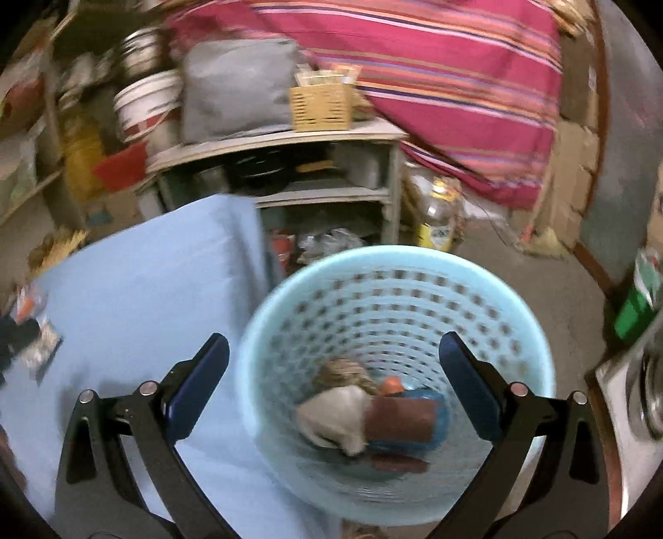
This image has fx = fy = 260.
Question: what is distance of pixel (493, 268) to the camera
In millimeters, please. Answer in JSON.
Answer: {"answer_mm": 994}

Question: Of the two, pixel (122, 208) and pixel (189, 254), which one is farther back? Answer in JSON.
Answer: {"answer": "pixel (122, 208)"}

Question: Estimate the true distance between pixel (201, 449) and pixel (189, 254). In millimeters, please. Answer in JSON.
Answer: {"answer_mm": 257}

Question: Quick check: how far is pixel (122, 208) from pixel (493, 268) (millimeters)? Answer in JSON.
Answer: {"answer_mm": 1459}

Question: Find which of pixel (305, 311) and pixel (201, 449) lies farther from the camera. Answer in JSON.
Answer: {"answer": "pixel (305, 311)"}

